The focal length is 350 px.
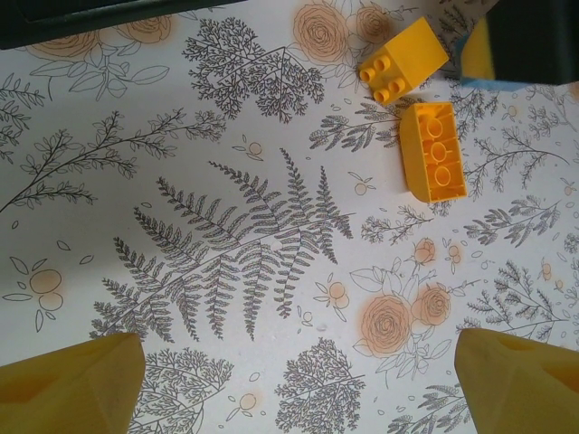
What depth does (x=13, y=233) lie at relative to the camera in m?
0.163

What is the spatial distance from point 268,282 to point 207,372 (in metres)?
0.058

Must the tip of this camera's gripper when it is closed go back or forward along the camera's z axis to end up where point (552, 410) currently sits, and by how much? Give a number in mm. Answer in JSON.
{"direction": "back", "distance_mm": 33}

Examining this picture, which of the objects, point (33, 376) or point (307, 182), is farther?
point (307, 182)

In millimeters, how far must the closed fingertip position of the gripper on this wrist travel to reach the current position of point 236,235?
114

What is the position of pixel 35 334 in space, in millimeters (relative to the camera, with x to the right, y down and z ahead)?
(-121, 55, 164)

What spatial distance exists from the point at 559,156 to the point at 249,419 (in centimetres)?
32.3

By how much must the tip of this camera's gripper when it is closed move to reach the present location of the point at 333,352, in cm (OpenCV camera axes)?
(2.3, 4.9, 12.3)

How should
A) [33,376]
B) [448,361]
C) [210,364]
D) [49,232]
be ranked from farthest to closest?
[448,361], [210,364], [49,232], [33,376]

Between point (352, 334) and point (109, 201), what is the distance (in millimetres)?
161

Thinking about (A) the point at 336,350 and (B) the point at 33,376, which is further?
(A) the point at 336,350

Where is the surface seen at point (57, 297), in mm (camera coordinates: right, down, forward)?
(-113, 39, 168)

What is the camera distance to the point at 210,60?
0.657 ft

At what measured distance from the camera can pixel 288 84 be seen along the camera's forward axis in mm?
216

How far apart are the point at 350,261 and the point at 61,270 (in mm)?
159

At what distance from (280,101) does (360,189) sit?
0.246 ft

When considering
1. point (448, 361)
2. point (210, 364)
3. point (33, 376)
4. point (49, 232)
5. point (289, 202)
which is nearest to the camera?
point (33, 376)

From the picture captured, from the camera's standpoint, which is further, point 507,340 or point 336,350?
point 336,350

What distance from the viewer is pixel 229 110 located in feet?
0.665

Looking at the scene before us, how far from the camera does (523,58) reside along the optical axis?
182mm

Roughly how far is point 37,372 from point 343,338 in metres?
0.177

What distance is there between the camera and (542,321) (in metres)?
0.284

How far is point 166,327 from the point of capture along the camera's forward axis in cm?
18.4

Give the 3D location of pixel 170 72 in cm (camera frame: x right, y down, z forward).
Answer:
(-6.7, -8.0, 19.2)

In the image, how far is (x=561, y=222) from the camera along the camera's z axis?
11.75 inches

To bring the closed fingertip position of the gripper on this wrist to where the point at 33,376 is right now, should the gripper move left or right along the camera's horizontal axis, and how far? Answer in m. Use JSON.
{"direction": "left", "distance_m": 0.054}

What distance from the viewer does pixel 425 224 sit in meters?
0.248
